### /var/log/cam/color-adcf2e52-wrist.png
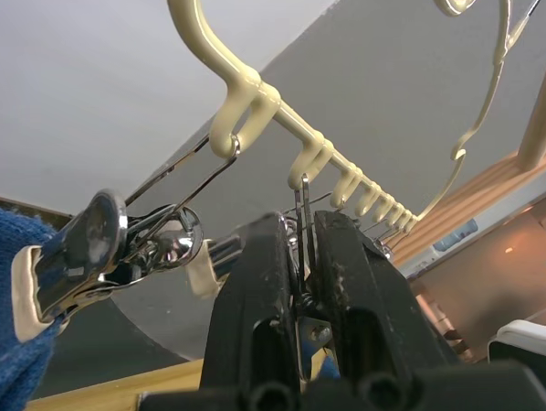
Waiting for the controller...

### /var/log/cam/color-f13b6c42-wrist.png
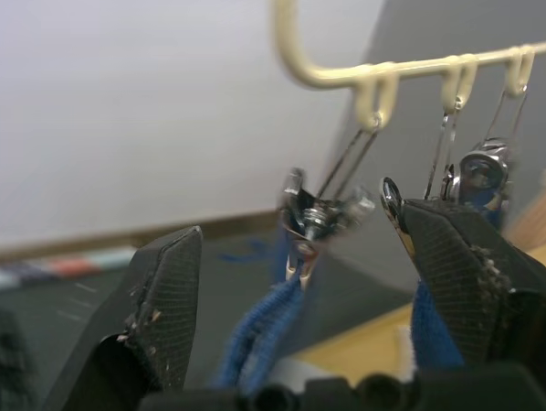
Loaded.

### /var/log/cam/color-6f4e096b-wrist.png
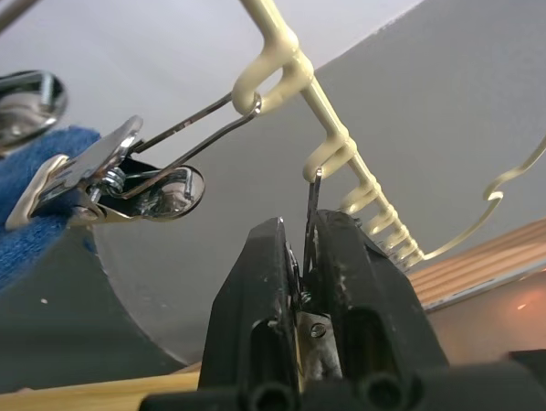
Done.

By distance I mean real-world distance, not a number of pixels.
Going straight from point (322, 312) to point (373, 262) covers 0.7in.
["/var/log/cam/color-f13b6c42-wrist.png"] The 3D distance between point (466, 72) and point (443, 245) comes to 6.2in.
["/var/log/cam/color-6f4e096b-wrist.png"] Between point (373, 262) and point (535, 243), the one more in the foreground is point (373, 262).
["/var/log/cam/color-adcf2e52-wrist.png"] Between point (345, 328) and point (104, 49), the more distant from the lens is point (104, 49).
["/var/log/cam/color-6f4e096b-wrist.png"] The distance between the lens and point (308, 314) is 3.3in.
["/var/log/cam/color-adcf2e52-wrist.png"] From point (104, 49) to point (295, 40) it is 18.4in.
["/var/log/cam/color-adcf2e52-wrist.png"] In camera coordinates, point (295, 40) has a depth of 37.5in.
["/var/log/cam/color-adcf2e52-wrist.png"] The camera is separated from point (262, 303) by 2.6in.
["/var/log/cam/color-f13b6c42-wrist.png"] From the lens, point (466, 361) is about 2.9in away.
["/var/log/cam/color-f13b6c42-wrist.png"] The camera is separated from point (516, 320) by 2.5in.
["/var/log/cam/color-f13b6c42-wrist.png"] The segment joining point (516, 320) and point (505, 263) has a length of 0.4in.
